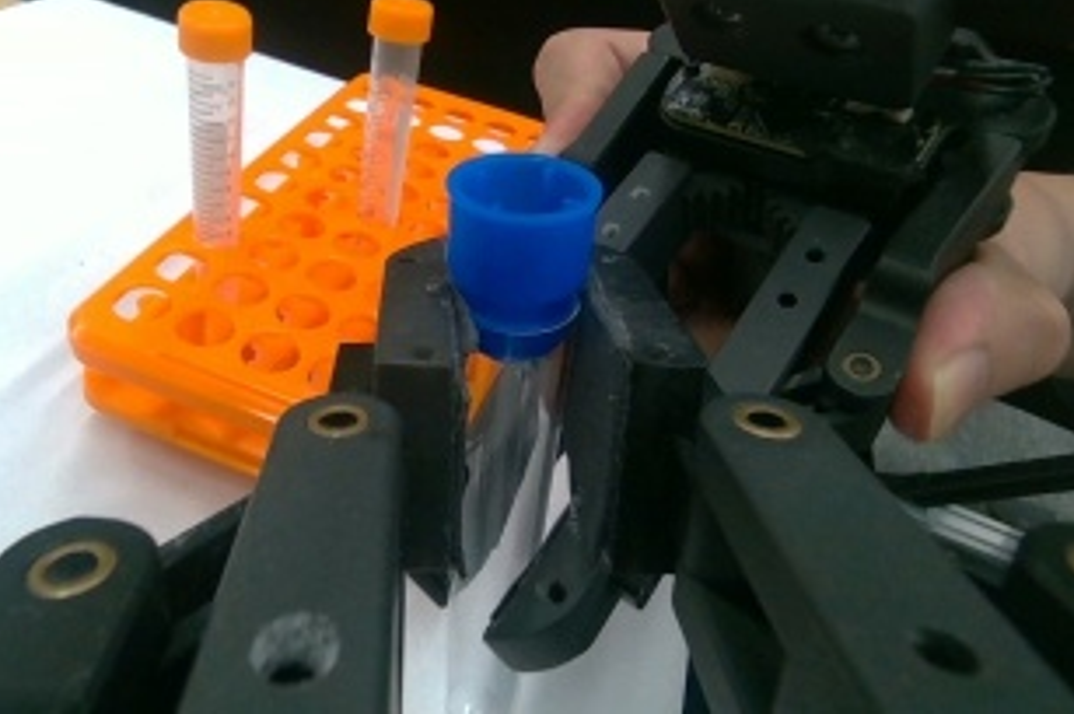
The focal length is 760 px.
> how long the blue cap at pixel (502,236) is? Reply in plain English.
The estimate for the length of the blue cap at pixel (502,236) is 26 mm.
